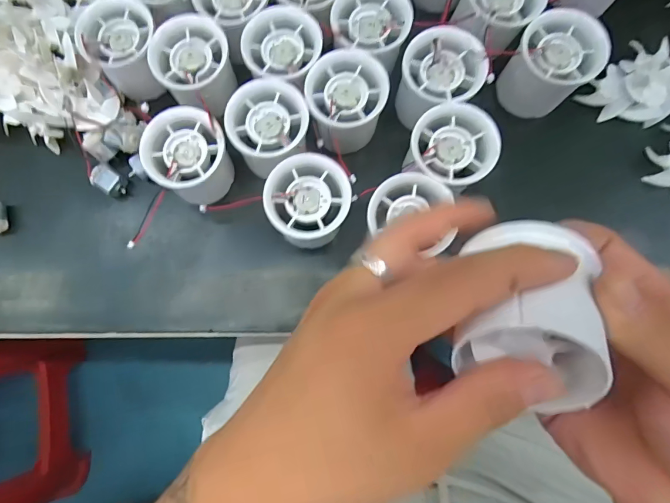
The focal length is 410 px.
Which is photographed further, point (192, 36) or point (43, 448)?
point (43, 448)

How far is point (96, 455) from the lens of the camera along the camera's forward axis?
96.4 cm

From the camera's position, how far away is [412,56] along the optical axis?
0.288 m

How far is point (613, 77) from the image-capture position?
32.5 cm

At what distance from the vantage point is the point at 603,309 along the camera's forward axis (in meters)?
0.150

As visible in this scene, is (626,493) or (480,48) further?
(480,48)

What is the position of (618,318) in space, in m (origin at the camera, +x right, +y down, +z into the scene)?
(0.099, 0.024, 0.150)

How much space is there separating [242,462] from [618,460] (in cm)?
16.2

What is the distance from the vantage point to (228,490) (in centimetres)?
15.8

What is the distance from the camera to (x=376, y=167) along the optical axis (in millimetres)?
377

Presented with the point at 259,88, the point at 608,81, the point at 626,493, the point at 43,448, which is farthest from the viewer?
the point at 43,448

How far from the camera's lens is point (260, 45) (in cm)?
29.0

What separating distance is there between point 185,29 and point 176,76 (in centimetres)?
3.5

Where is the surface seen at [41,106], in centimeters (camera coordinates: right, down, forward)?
(-22.2, -11.0, 29.3)

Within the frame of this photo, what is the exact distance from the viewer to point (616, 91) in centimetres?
32.2

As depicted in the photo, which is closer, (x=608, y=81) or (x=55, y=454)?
(x=608, y=81)

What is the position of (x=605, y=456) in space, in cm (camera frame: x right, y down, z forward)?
(11.9, 9.0, 18.8)

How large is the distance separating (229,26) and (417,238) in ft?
0.748

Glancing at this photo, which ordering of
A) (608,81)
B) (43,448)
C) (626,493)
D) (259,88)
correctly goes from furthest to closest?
(43,448) → (608,81) → (259,88) → (626,493)

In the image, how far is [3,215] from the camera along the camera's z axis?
0.299 meters

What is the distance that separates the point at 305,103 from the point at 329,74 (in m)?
0.031

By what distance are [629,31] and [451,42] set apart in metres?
0.156

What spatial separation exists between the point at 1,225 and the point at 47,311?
7.7 centimetres
